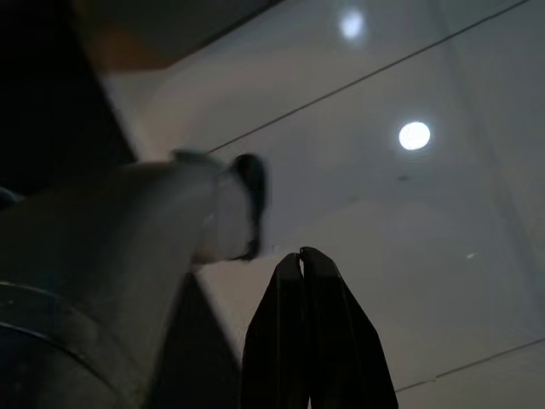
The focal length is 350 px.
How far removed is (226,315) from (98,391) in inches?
21.74

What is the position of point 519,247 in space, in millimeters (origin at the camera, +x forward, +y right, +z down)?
(580, 417, 80)

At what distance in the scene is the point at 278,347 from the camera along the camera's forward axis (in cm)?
7.0

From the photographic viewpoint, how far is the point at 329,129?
0.590m

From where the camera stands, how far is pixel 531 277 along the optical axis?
58.5 centimetres

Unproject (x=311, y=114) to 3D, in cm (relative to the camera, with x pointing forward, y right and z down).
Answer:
(59.1, 6.6, -14.7)

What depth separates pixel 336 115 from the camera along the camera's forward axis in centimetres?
58.5

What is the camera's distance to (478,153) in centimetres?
56.6

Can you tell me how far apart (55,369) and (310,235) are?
531 mm

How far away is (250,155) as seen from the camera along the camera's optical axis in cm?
60.0

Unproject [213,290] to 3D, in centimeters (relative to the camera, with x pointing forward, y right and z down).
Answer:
(64.6, -11.2, 16.8)

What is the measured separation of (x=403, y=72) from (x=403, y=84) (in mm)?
19

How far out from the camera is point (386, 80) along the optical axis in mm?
564

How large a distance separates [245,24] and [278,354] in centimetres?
59.6

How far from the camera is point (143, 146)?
640 millimetres

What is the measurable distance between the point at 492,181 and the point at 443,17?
0.902 feet

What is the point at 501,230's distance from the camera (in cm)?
58.0
